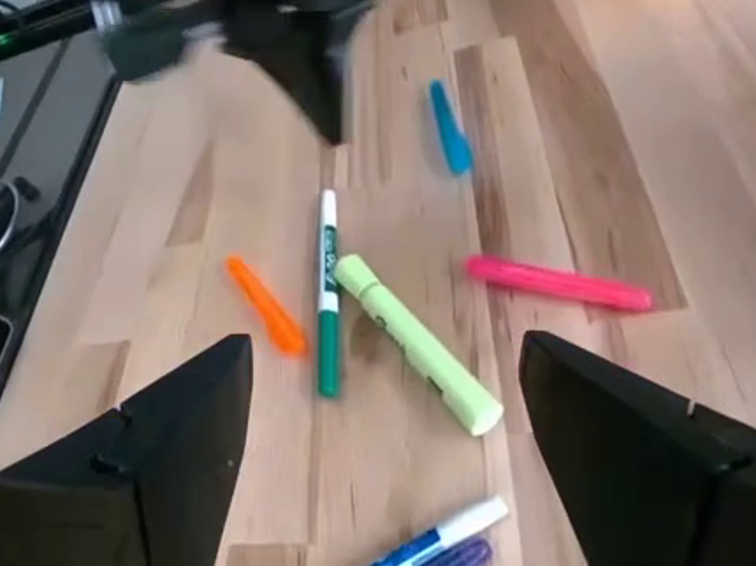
If a plate must go to the left of both the orange marker at (283, 329) and the light green marker at (479, 412) in the image, which one must it go beside, the orange marker at (283, 329) or the light green marker at (479, 412)?
the orange marker

If the frame were rotated by two half-turns, where would the light green marker at (479, 412) sit relative to the orange marker at (283, 329), right or left?
right

